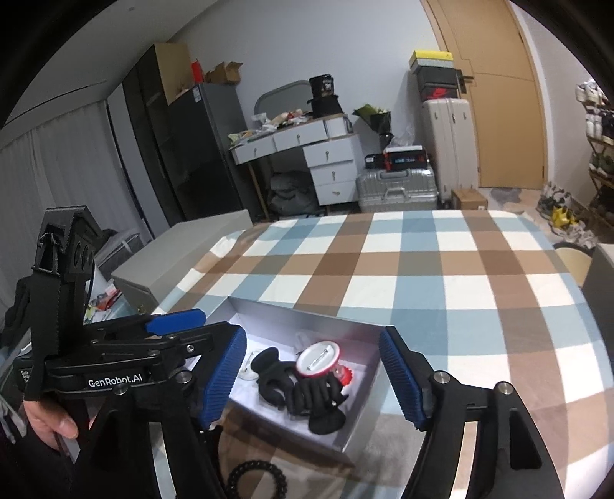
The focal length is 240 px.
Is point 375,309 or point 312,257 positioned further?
point 312,257

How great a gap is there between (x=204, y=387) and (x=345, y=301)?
0.23 m

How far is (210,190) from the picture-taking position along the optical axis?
194.6cm

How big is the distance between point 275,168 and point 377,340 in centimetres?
214.1

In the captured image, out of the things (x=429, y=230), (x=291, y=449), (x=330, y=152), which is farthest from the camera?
(x=330, y=152)

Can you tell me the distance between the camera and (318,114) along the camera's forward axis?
1.40 m

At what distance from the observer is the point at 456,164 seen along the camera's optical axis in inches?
46.01

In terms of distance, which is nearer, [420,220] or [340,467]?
[340,467]

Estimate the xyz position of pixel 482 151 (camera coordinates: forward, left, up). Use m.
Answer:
(1.406, -1.389, 0.949)

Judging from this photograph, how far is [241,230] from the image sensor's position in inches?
23.88

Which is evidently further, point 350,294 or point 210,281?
point 210,281

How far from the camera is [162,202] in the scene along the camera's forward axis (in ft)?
7.61

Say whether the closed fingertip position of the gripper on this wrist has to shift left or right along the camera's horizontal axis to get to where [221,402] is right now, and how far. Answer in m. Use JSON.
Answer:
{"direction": "left", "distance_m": 0.037}

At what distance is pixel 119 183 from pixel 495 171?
13.966ft

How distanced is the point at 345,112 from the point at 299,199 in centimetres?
84.0

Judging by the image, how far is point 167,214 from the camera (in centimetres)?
241.4

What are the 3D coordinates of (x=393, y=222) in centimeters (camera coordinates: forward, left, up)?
(44.3, -15.6, 8.7)

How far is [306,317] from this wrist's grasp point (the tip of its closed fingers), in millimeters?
73

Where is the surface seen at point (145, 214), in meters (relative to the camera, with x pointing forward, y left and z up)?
(2.517, 2.244, 0.693)

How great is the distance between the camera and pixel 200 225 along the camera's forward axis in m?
0.65

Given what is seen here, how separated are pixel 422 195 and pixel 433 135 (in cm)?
41.5

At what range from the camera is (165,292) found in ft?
1.38

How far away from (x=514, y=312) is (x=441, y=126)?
4.454 feet

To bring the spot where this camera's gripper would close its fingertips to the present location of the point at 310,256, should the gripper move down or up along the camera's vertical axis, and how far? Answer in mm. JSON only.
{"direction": "up", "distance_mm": 54}

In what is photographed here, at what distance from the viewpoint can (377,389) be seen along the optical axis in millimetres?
136

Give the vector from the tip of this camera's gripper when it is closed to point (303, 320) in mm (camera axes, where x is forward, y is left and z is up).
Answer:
(77, 10, -11)

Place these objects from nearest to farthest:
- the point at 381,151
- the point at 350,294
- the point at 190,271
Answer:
1. the point at 350,294
2. the point at 190,271
3. the point at 381,151
